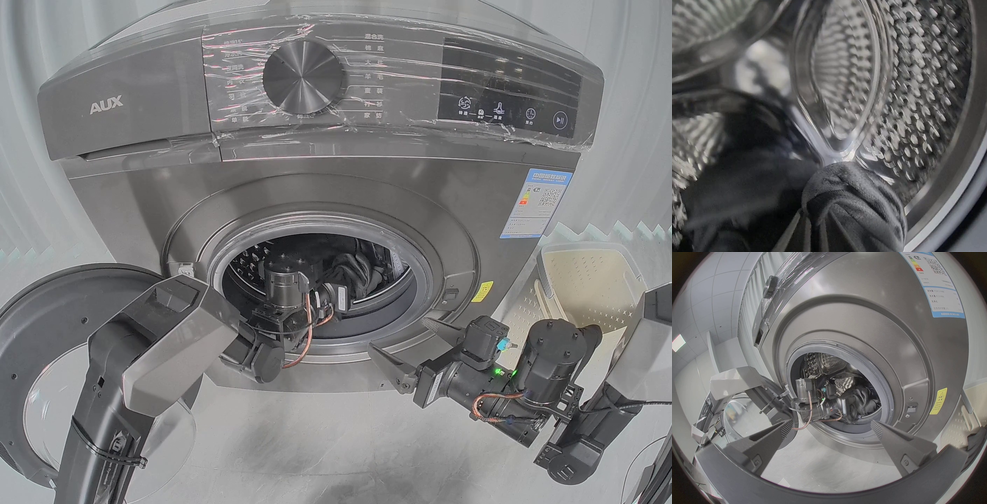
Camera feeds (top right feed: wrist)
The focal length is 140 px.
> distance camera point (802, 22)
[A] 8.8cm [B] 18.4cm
[B] 18.4cm
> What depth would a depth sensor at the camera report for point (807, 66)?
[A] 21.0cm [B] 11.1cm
[A] 21.0cm
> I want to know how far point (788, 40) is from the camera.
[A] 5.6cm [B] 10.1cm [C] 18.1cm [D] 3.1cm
[C] 18.1cm
